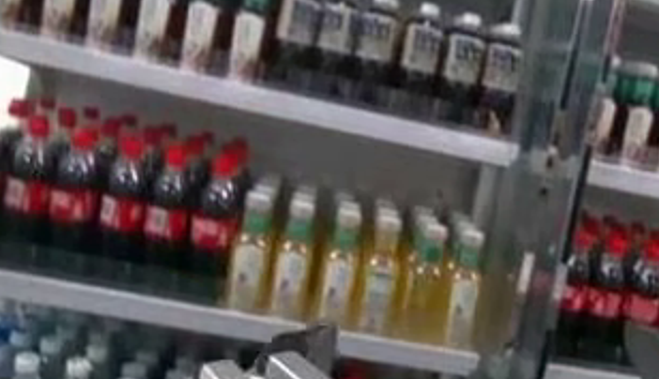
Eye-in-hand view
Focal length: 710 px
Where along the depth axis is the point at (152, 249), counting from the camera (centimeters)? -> Roughly 118.1 centimeters.
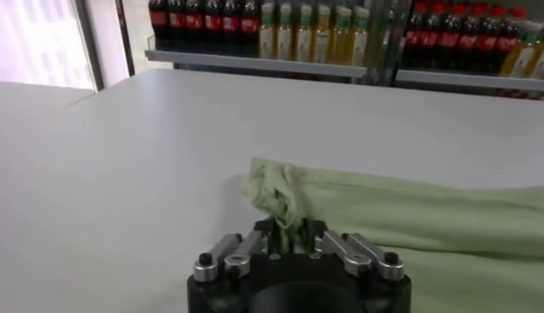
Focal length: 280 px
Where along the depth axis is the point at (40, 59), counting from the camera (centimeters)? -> Roughly 178.9 centimeters.
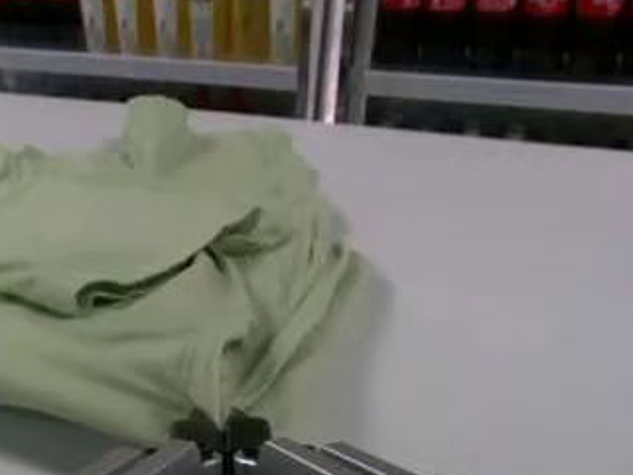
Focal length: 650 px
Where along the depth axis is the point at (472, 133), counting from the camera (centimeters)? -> Roughly 128.7 centimeters.
